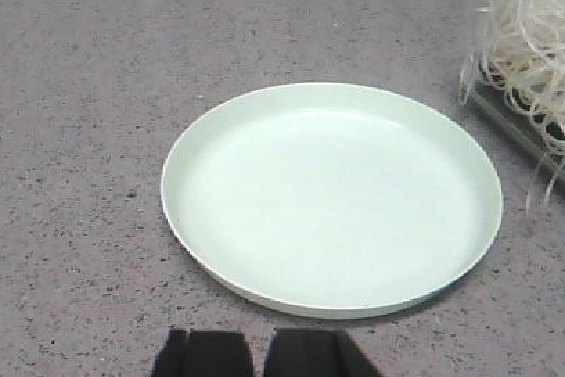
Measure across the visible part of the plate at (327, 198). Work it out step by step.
Physical span ≈ 18.3 cm
Edge pixels: (162, 200), (501, 200)
Span in the image = 501 - 162 = 339 px
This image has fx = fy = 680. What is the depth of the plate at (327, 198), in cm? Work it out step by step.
Depth = focal length · physical span / span in the image = 680 · 18.3 / 339 = 36.7 cm
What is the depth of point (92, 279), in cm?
34.9
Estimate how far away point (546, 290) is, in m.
0.342
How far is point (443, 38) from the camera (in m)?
0.525
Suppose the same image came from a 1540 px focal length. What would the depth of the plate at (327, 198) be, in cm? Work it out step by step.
Depth = focal length · physical span / span in the image = 1540 · 18.3 / 339 = 83.1 cm
